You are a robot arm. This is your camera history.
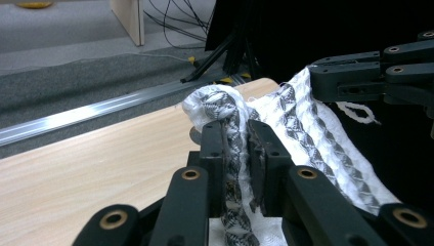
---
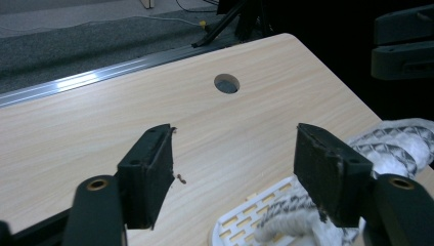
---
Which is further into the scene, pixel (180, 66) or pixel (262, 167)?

Pixel (180, 66)

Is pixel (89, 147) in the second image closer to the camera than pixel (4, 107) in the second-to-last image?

Yep

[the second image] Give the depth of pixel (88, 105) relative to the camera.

Roughly 1.1ft

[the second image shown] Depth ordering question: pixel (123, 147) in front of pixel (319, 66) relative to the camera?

Yep

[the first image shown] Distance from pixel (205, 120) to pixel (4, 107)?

Roughly 4.5ft

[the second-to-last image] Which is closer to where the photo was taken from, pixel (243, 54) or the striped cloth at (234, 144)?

The striped cloth at (234, 144)

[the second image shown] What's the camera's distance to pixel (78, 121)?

Roughly 1.0ft

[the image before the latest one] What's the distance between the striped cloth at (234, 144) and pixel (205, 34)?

Roughly 6.1ft

